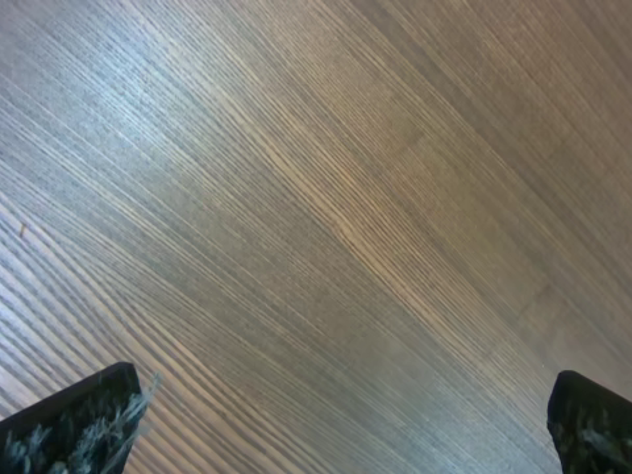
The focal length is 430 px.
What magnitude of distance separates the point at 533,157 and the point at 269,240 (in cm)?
22.2

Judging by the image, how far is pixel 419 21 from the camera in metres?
0.309

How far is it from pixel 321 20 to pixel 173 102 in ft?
0.377

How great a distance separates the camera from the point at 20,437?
6.5cm

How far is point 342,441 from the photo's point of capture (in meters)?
0.307

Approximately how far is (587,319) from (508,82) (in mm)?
212

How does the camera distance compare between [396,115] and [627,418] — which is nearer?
[627,418]

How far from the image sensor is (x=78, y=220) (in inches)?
10.55

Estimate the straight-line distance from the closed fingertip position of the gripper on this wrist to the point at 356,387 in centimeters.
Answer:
22.7

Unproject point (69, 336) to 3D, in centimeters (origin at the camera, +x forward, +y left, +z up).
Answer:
(26.9, 14.9, -6.0)

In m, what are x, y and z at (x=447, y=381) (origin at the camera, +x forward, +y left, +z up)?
(0.323, -0.102, -0.112)

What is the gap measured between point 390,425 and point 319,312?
10.4cm

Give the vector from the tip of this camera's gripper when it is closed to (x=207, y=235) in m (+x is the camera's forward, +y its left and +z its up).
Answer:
(0.189, 0.077, 0.035)

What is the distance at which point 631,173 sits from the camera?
1.161ft

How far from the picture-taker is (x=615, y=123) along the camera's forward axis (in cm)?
34.9

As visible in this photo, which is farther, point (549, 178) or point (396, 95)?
point (549, 178)

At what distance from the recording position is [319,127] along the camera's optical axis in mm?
296

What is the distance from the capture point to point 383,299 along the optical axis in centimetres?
31.0

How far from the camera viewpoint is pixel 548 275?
0.339 metres

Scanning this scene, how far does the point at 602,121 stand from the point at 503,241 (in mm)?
142

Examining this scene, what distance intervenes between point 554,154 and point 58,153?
0.357 m

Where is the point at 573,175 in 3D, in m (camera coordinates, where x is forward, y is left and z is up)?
(0.341, -0.217, 0.052)

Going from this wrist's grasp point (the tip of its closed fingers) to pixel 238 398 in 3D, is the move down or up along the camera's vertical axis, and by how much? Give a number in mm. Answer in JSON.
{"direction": "down", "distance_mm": 74}

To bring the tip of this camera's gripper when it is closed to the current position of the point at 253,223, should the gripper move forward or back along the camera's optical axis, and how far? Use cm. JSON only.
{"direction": "forward", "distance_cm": 19.4}

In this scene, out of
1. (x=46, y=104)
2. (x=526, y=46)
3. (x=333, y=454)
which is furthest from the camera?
(x=526, y=46)

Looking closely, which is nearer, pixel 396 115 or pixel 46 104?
pixel 46 104

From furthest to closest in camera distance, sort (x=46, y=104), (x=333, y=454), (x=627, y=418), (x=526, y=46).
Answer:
1. (x=526, y=46)
2. (x=333, y=454)
3. (x=46, y=104)
4. (x=627, y=418)
